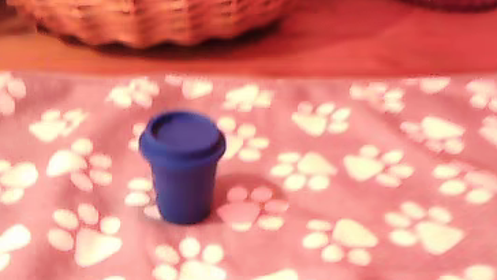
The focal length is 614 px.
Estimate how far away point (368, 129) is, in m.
0.333
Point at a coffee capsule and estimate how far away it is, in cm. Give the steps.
Pixel: (182, 164)
Endpoints: (164, 220), (190, 111)
Apparent size = √((190 - 164)² + (220 - 111)²) = 112 px
Actual size ≈ 4.9 cm
Depth = focal length · actual size / apparent size = 614 · 4.9 / 112 = 26.9 cm
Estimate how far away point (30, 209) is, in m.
0.273
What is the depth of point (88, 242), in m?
0.258
